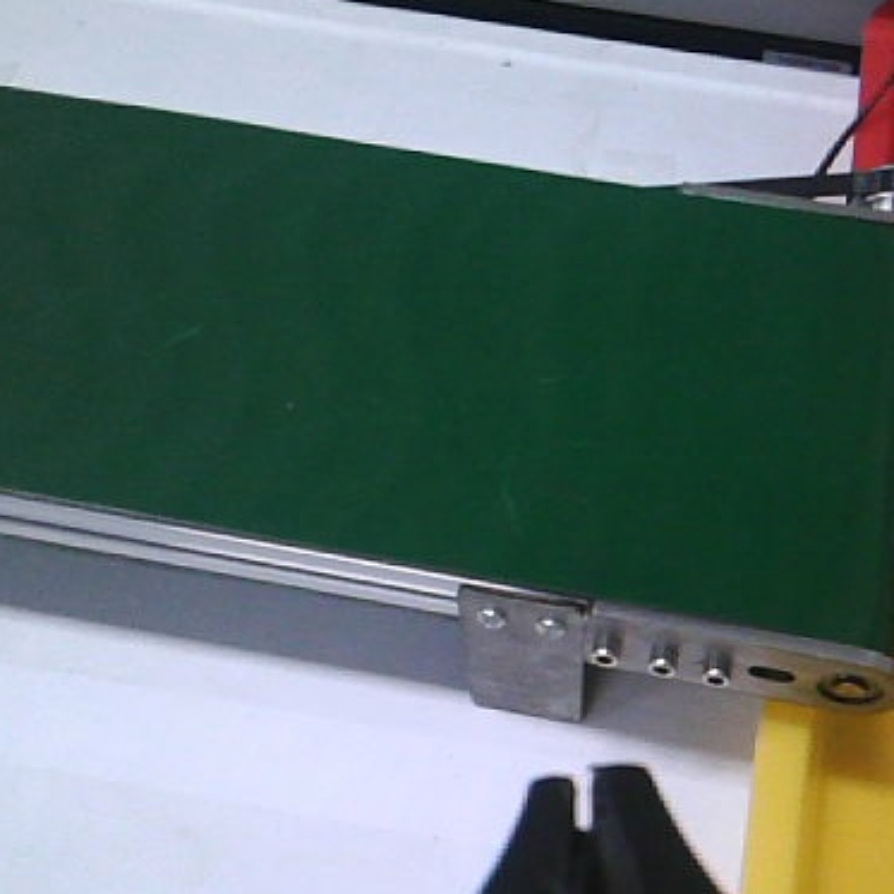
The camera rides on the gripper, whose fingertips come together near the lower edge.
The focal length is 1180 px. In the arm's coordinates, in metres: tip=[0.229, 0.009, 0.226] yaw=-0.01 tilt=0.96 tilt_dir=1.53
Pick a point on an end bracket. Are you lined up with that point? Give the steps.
End bracket: pixel (542, 655)
Where the gripper would land, going straight down: below the image
Error right in the image ≈ -0.009 m
Error up in the image ≈ 0.115 m
Image right, in the arm's axes = (cos(yaw), sin(yaw)) = (cos(-0.01), sin(-0.01)) = (1.000, -0.010)
Image up, in the arm's axes = (-sin(yaw), cos(yaw)) = (0.010, 1.000)
Move = error right · image right + error up · image up = -0.009 · (1.000, -0.010) + 0.115 · (0.010, 1.000) = (-0.008, 0.115) m
Goal = tip + move = (0.229, 0.009) + (-0.008, 0.115) = (0.221, 0.124) m
Distance to move = √((-0.008)² + 0.115²) = 0.115 m
Lined up (within 0.02 m)? 0.115 ≥ 0.02, so no
